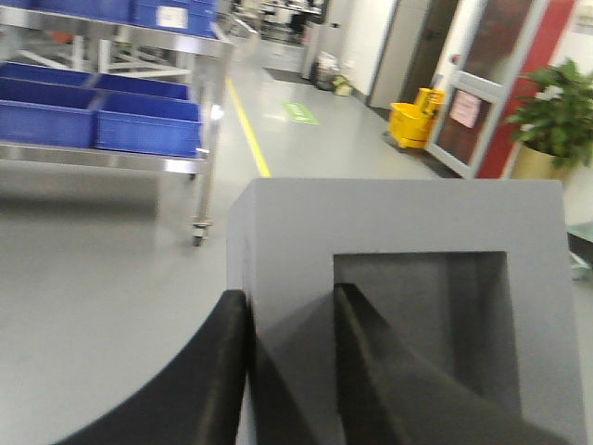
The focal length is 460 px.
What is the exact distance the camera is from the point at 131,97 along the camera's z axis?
2099mm

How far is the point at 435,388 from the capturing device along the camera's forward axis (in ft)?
0.242

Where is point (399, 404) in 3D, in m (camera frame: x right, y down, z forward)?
(0.017, 0.030, 0.069)

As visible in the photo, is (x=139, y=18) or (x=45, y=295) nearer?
(x=45, y=295)

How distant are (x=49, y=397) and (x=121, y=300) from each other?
0.445 meters

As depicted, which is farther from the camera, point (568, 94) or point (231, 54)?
point (568, 94)

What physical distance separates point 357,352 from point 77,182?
8.470ft

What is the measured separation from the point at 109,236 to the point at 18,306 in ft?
1.742

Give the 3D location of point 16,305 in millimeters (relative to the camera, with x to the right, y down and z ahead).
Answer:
(-893, 334, 1530)

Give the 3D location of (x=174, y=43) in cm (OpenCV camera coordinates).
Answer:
(-41.0, -59.5, 169.6)

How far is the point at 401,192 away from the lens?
122 mm

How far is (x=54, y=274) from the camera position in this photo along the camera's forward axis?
171.0 centimetres

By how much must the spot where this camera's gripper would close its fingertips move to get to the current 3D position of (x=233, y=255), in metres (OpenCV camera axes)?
(-0.018, -0.013, 0.033)

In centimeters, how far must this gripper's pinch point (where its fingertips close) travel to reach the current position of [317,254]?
1.9

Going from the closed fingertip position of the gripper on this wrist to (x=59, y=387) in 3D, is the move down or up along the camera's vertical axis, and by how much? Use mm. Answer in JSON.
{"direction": "down", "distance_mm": 474}

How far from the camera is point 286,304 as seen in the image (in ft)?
0.373

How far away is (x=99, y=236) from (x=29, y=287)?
41.2 centimetres

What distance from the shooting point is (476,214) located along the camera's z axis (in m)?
0.125

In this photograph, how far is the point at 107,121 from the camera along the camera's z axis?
1.841 meters

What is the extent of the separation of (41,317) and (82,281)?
0.738 ft

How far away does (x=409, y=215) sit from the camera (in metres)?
0.121

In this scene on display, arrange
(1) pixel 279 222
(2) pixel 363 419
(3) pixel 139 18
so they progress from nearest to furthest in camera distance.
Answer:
(2) pixel 363 419, (1) pixel 279 222, (3) pixel 139 18

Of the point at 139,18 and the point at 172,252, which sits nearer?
the point at 139,18

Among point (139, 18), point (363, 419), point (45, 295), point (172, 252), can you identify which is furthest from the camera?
point (172, 252)

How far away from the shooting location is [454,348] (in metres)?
0.135

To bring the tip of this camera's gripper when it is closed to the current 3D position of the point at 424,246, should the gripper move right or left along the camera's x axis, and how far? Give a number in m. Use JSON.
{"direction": "right", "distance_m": 0.036}

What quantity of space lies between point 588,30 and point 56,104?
2.988 m
